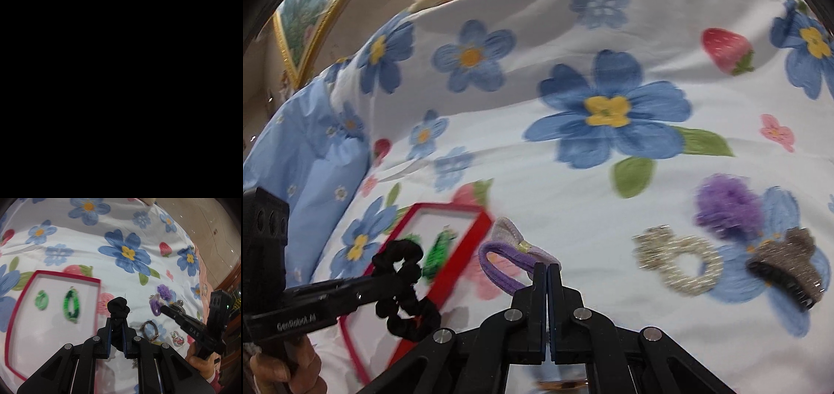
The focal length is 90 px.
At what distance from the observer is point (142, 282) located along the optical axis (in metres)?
0.342

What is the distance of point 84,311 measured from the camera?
0.691 ft

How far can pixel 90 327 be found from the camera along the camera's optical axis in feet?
0.640

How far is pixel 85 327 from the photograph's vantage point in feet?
0.628

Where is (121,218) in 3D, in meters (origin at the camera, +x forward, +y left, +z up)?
(0.321, -0.026, 0.371)

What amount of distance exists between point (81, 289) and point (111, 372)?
0.220m

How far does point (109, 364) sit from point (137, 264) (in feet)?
1.319

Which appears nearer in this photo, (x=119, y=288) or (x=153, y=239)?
(x=119, y=288)

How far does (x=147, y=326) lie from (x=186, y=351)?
0.734 feet

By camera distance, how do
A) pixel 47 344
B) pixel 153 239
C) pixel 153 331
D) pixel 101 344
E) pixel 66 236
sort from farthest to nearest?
pixel 153 239 → pixel 66 236 → pixel 153 331 → pixel 47 344 → pixel 101 344

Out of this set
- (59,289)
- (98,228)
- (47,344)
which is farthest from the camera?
(98,228)

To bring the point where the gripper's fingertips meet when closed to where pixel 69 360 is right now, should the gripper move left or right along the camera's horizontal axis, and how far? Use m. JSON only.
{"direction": "left", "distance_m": 0.036}

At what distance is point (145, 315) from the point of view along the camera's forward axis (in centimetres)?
27.1

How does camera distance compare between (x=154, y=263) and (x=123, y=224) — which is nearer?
(x=123, y=224)

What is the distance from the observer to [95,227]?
1.022 feet

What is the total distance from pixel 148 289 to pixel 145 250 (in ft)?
0.895

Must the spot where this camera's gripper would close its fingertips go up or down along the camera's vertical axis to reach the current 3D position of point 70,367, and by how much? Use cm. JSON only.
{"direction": "down", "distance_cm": 1.9}

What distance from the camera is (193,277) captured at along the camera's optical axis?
20.38 inches

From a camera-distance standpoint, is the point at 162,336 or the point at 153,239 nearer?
the point at 162,336

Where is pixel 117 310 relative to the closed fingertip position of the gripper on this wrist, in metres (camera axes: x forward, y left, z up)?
(-0.007, -0.002, 0.017)

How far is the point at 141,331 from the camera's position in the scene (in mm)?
236

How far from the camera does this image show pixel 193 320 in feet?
0.411

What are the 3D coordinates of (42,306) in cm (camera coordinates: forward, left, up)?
(17.1, 17.8, -2.1)

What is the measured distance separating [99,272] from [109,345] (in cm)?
24.8

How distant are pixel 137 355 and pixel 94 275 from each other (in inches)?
9.92

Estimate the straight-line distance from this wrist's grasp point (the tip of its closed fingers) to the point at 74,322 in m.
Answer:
0.111

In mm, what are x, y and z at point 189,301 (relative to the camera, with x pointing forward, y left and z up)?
(499, -514, -29)
